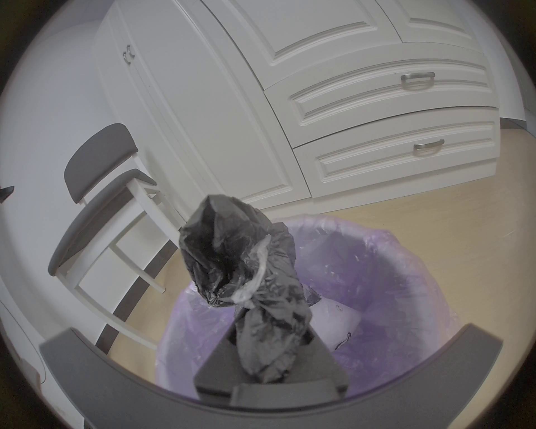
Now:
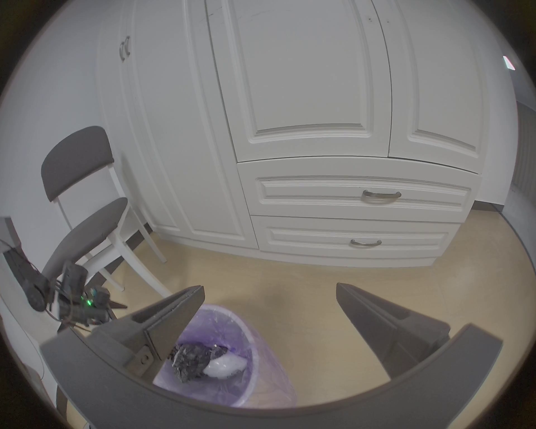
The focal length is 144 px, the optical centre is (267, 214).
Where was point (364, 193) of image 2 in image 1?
[403, 78]
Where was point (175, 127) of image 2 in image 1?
[193, 88]
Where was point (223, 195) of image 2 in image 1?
[256, 136]
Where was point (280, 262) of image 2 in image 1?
[339, 209]
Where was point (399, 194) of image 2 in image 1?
[433, 74]
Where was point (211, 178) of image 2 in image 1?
[240, 122]
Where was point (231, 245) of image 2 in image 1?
[277, 206]
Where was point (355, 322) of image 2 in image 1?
on the gripper
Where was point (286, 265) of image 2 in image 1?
[348, 210]
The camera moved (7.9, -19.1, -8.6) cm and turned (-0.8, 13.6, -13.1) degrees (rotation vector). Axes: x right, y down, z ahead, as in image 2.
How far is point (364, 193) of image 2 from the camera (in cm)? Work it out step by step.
Same point in image 1: (403, 78)
Lens distortion: too large to triangulate
Depth by eye ≈ 32.9 cm
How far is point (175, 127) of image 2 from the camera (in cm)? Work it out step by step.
Same point in image 1: (193, 88)
Lens distortion: too large to triangulate
Depth by eye ≈ 37.1 cm
